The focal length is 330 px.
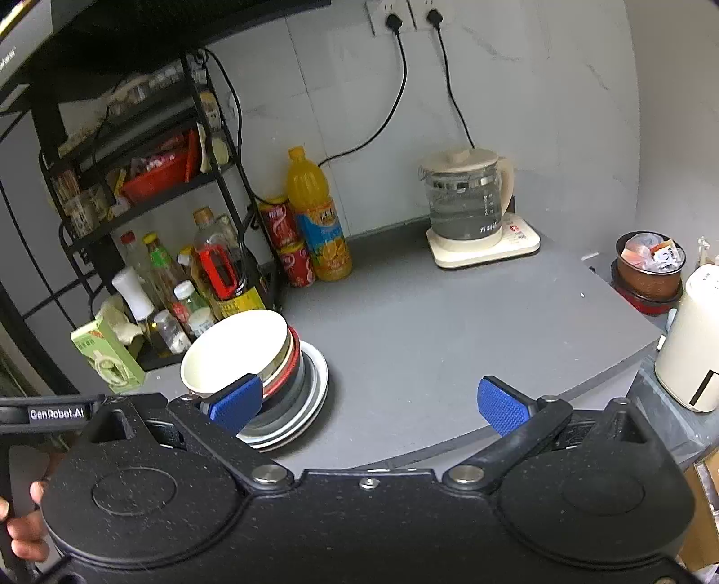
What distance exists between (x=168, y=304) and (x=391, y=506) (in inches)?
26.65

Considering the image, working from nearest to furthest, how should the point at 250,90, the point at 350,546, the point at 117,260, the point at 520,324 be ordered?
the point at 350,546, the point at 520,324, the point at 250,90, the point at 117,260

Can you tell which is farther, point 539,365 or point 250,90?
point 250,90

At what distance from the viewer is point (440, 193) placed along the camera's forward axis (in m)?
0.57

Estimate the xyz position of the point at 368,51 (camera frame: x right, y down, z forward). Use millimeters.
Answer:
(-2, -492, 535)

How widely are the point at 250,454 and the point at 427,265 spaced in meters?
0.61

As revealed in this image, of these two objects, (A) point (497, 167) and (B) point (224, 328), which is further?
(A) point (497, 167)

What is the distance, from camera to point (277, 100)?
22.03 inches

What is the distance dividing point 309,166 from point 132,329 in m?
0.52

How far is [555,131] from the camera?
66.7 centimetres

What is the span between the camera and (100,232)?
1.596 ft

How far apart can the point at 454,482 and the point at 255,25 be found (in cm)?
72.5

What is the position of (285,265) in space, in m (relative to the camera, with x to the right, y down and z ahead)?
(-0.174, -0.069, 0.679)

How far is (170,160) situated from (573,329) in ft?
2.25

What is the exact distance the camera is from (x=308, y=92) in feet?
1.85

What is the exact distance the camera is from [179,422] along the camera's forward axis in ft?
0.23

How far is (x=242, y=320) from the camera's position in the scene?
43.1 cm

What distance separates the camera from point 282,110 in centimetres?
57.3

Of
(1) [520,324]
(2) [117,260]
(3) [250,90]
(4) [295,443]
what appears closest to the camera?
(4) [295,443]

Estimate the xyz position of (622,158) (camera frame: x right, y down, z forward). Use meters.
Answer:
(0.753, -0.418, 0.722)

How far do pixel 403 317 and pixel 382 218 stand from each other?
28.0 centimetres

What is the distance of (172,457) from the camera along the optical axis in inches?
2.13

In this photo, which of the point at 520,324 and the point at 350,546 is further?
the point at 520,324
